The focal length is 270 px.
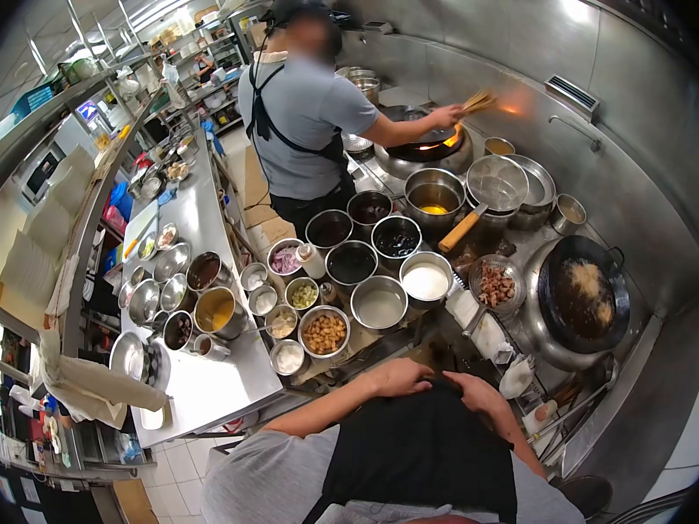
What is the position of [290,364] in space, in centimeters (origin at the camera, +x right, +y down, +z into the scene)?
(-18.8, 32.6, 79.9)

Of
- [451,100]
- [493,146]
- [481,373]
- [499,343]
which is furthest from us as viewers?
[451,100]

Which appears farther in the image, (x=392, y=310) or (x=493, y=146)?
(x=493, y=146)

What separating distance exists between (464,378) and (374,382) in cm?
21.7

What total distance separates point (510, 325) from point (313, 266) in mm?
729

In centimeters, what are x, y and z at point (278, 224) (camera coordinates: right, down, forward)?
(-55.7, -29.4, 203.9)

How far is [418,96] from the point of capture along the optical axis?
1431 mm

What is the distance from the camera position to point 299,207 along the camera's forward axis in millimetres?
1007

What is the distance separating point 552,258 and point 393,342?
2.992 ft

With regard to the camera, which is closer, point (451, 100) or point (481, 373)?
point (481, 373)

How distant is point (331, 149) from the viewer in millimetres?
887

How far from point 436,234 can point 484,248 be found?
0.234 metres

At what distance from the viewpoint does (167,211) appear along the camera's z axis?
4.175 feet

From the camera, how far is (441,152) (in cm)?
112.5

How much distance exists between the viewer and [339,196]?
103.0cm

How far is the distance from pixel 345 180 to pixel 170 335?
0.906 meters

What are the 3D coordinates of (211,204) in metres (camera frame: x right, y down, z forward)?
(-0.691, -0.290, 1.196)

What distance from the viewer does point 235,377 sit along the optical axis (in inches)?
30.36

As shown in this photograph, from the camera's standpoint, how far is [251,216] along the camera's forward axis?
2.120 meters

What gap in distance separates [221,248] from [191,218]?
1.238ft

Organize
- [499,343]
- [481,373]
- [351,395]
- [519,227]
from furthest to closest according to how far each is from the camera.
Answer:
[519,227] > [481,373] > [499,343] > [351,395]

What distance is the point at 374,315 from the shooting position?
0.857 metres

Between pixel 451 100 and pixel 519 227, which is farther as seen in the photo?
pixel 451 100
